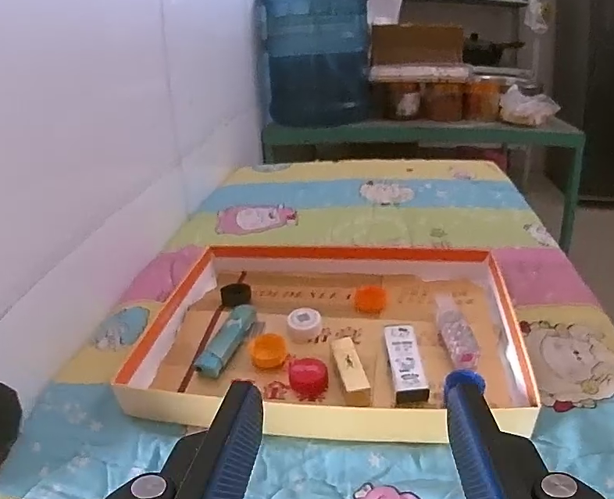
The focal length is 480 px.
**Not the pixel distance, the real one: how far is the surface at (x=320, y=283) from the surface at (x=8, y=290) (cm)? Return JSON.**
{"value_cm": 30.1}

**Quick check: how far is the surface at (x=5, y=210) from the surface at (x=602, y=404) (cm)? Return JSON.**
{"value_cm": 49.3}

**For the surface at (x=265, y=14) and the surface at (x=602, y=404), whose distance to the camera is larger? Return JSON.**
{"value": "surface at (x=265, y=14)"}

